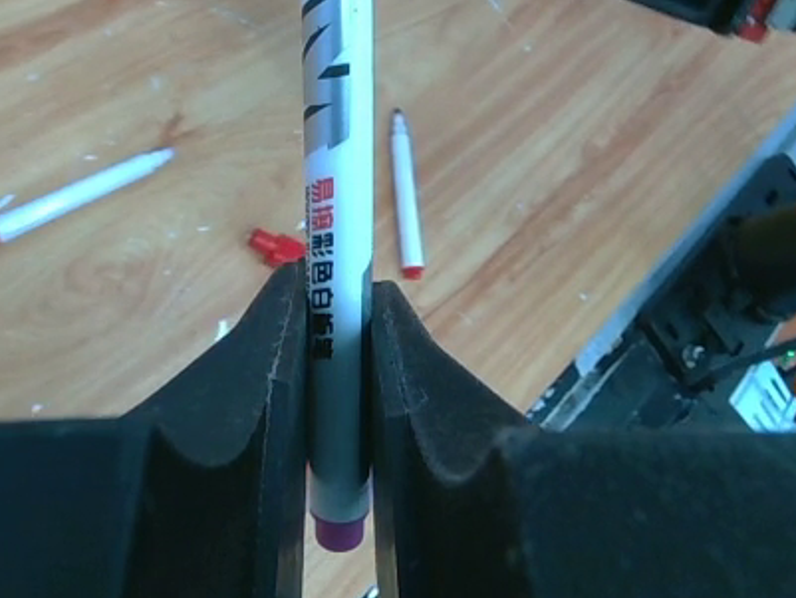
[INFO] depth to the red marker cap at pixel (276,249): 33cm.
